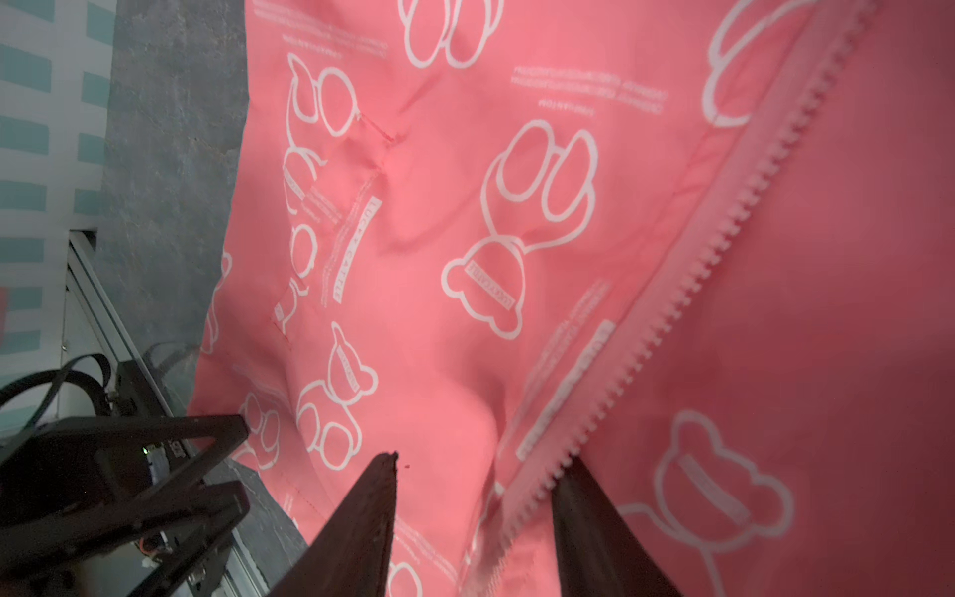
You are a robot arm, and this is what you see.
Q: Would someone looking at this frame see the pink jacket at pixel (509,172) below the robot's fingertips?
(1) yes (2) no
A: (2) no
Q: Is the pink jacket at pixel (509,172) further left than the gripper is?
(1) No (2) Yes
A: (1) No
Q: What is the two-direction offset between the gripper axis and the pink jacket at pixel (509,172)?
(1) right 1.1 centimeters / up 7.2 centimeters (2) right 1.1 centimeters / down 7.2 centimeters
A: (1) right 1.1 centimeters / up 7.2 centimeters
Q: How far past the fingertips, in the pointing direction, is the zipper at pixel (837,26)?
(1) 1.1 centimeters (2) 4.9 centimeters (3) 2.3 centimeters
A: (3) 2.3 centimeters
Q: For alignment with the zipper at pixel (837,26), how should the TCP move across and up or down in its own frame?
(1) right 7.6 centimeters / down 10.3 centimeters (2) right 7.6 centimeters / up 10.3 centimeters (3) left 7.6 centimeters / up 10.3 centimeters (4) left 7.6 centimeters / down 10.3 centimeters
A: (2) right 7.6 centimeters / up 10.3 centimeters
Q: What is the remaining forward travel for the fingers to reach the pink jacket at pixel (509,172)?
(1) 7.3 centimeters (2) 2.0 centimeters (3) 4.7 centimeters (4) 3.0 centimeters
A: (3) 4.7 centimeters
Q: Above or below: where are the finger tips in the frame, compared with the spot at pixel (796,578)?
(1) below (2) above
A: (2) above
